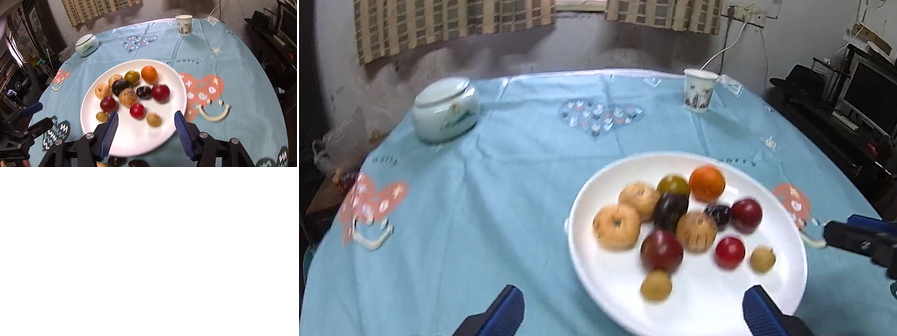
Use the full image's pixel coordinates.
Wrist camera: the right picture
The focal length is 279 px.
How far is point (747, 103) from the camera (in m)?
0.610
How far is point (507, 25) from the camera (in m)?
0.757
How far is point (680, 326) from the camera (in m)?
0.223
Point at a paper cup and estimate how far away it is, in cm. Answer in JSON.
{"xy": [698, 91], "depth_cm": 51.8}
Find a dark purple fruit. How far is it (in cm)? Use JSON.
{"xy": [670, 211], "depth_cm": 27.2}
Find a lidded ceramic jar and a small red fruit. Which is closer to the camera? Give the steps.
Lidded ceramic jar: at (445, 109), depth ≈ 35.9 cm
Small red fruit: at (730, 252), depth ≈ 26.2 cm
Comparison: 26.2 < 35.9
Closer to the camera: small red fruit
